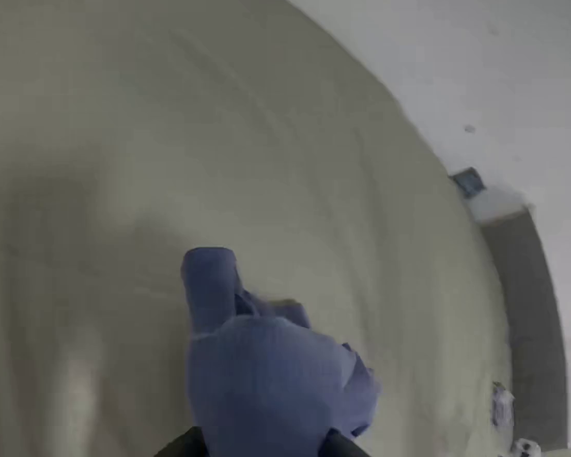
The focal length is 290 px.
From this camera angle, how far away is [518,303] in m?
1.038

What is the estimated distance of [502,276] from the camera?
1160 millimetres

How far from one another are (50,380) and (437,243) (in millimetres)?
725

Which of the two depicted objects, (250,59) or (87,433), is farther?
(250,59)

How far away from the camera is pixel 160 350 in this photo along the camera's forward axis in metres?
0.160

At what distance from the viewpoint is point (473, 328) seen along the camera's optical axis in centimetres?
70.0

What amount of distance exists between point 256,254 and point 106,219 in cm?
12.1

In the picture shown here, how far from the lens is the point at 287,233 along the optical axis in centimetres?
27.6

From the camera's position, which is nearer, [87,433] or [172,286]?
[87,433]

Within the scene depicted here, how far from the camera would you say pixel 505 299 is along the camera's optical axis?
109.5cm

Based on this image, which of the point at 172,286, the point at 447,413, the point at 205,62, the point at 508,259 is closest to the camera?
the point at 172,286

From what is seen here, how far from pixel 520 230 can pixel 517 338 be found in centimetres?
55.5

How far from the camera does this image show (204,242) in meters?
0.212

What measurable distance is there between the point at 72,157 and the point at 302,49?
1.629ft

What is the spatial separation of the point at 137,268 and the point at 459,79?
1.163 metres

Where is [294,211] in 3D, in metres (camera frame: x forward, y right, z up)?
(0.294, 0.009, 0.018)

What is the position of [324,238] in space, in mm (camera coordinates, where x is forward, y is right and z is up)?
(314, 42, -10)

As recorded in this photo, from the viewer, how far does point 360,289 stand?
0.329 metres

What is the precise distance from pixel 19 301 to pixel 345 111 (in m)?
0.540

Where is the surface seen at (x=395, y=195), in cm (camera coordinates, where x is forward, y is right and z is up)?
(52.6, 20.3, 6.7)

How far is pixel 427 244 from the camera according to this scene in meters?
0.570

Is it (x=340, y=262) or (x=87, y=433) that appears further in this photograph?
(x=340, y=262)

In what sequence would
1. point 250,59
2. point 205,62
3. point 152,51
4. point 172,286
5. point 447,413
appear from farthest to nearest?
1. point 447,413
2. point 250,59
3. point 205,62
4. point 152,51
5. point 172,286
